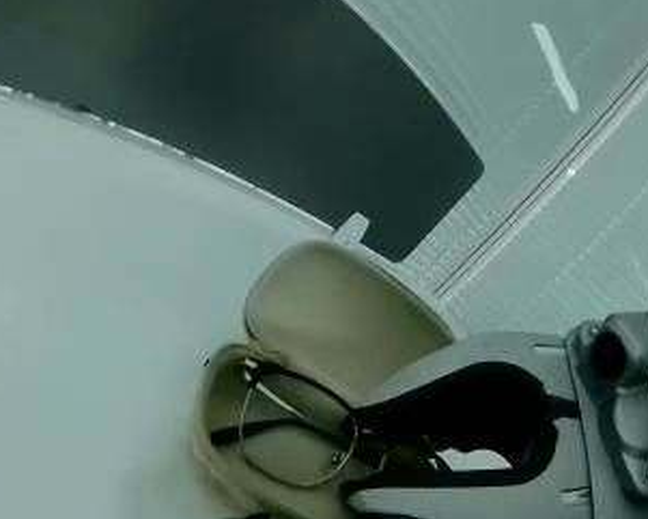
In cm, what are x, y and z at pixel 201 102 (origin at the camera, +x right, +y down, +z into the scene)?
(-13.5, -18.5, 36.3)

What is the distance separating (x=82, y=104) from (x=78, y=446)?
1.208ft

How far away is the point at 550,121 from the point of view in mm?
618

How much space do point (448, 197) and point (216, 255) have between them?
45.2 cm

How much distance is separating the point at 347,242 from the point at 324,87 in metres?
0.234

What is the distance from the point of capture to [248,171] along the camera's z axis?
0.432 m

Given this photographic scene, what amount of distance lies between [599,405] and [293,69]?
42.0cm

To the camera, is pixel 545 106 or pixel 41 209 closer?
pixel 41 209

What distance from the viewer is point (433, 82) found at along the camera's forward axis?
0.494 metres

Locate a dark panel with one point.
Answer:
(164,31)

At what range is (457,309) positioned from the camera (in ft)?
2.558

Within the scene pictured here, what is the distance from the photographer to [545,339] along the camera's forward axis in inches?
5.14

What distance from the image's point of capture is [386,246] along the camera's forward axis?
23.44 inches

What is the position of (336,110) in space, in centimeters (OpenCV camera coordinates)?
(1.7, -19.3, 42.9)

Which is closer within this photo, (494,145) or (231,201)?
(231,201)

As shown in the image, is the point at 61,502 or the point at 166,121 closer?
the point at 61,502

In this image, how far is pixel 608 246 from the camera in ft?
1.899

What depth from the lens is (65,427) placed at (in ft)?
0.304
